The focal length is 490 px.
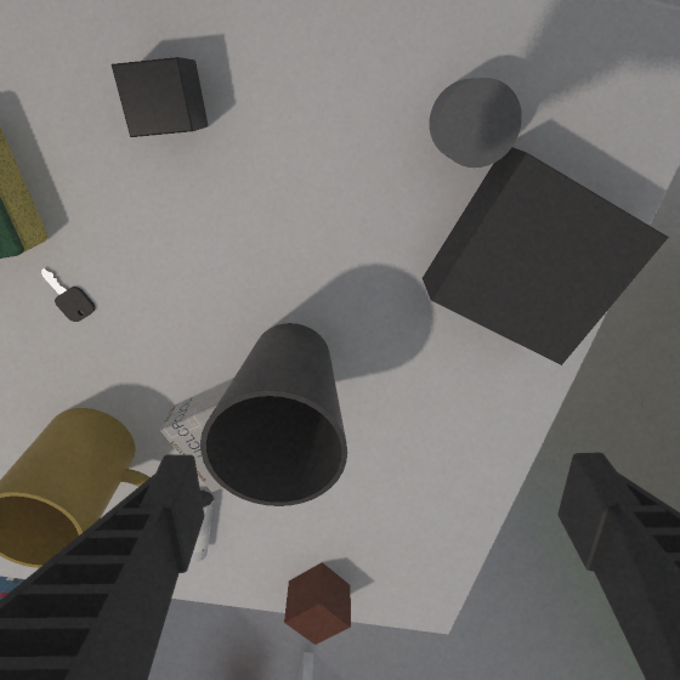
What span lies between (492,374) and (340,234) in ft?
0.485

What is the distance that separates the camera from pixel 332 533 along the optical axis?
1.395 ft

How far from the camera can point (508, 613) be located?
1835mm

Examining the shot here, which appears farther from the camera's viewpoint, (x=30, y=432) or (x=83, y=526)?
(x=30, y=432)

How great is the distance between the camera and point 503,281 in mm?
277

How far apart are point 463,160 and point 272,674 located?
2325mm

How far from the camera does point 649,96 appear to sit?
0.269 metres

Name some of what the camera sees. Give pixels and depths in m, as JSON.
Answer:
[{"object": "key", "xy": [69, 299], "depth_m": 0.322}, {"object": "cylinder", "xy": [475, 122], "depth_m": 0.248}, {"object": "block", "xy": [160, 96], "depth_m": 0.241}, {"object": "cube", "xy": [318, 604], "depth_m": 0.407}, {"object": "cup", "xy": [278, 430], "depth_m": 0.318}, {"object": "mug", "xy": [66, 481], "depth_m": 0.309}]

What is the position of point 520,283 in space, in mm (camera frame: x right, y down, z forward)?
(102, -32, 278)

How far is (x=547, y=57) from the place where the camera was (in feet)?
0.855

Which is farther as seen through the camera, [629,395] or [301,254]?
[629,395]

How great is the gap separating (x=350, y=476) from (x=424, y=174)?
0.776 feet

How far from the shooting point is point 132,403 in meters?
0.364

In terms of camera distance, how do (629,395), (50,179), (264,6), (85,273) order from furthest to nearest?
(629,395) → (85,273) → (50,179) → (264,6)

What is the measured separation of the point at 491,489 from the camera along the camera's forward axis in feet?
1.316

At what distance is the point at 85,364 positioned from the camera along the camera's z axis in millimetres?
349

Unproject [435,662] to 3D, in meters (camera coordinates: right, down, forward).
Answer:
(0.383, 1.296, 1.980)

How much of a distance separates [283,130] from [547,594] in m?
1.989
